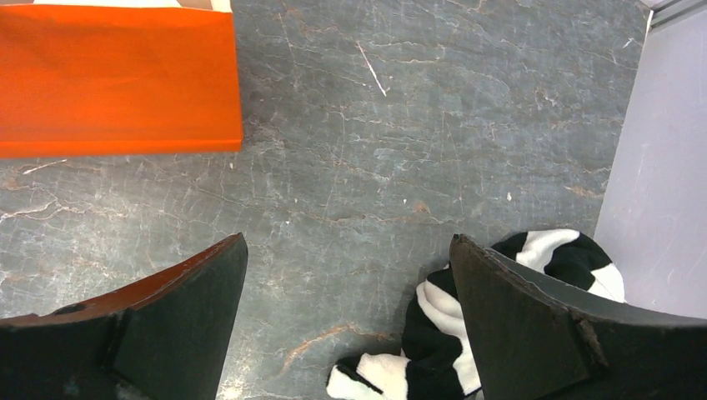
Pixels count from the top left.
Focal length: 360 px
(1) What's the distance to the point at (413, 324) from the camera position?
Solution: approximately 0.368 m
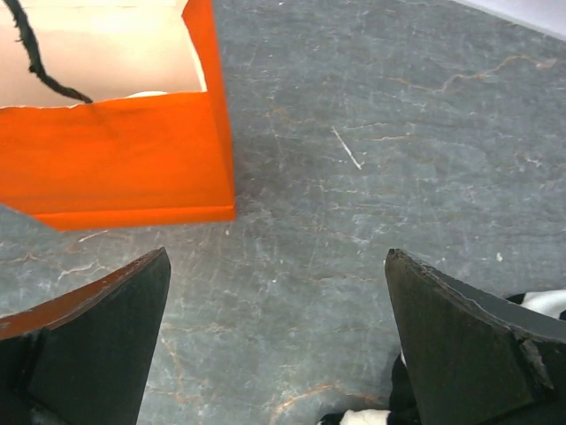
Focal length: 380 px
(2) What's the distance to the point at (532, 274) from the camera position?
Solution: approximately 0.462 m
